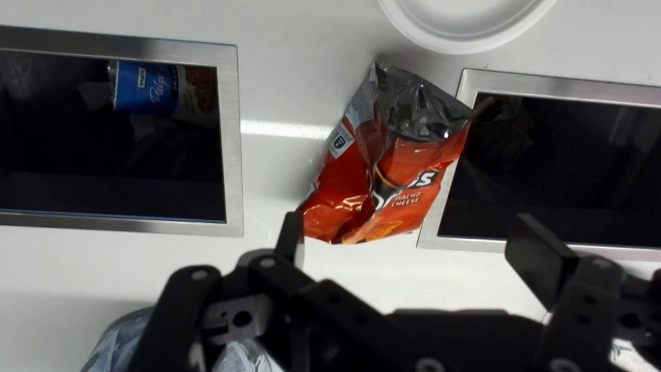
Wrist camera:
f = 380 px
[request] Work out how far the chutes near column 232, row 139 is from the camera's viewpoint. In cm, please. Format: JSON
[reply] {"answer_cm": 33.7}
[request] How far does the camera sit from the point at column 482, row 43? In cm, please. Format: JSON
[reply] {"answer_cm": 29.2}
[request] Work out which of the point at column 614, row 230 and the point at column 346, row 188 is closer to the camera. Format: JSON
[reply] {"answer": "point at column 346, row 188"}
